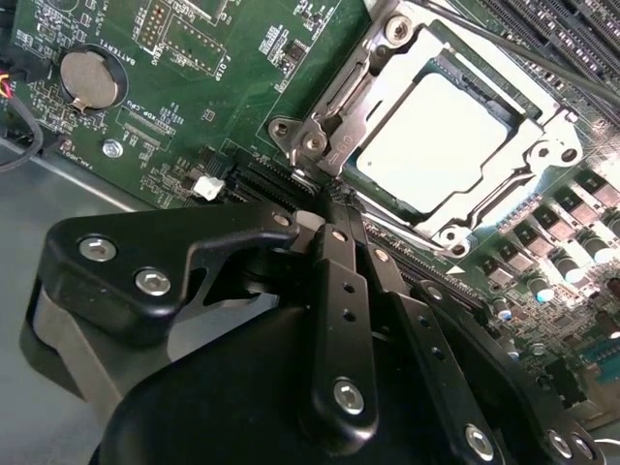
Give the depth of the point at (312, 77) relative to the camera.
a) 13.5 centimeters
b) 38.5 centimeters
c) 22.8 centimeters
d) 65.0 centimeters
a)
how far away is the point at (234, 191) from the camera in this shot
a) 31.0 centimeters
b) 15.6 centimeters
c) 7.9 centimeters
b)
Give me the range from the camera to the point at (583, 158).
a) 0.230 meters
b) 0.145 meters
b)
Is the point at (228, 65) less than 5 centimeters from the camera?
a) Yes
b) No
b)
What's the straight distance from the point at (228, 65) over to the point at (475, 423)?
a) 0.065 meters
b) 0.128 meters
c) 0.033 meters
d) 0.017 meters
b)
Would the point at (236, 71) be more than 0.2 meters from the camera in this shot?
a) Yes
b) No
b)
